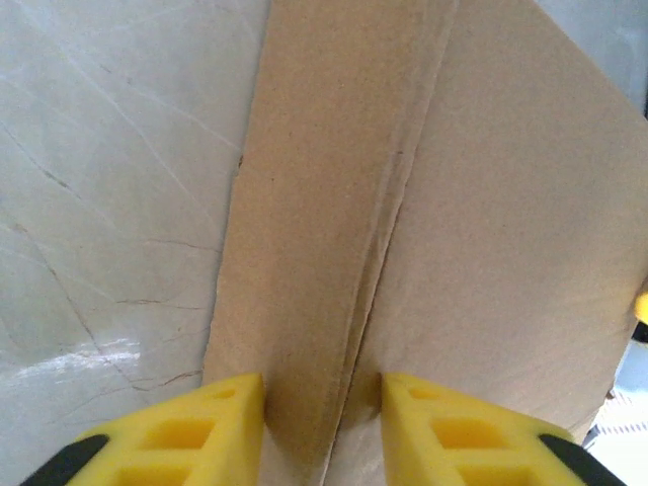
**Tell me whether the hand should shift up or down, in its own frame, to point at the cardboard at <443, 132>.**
Up.

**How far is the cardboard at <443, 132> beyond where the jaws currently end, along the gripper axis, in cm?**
1.3 centimetres.

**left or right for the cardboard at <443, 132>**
Right.

